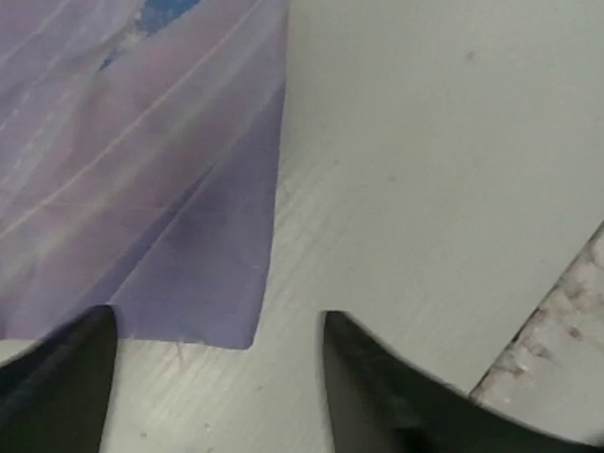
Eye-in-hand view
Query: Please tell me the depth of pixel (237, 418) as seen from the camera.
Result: 24.3 centimetres
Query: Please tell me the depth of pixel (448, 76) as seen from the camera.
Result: 24.3 centimetres
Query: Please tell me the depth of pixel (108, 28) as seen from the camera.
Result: 20.4 centimetres
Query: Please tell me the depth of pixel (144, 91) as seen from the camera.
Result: 21.1 centimetres
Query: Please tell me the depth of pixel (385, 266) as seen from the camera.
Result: 24.9 centimetres
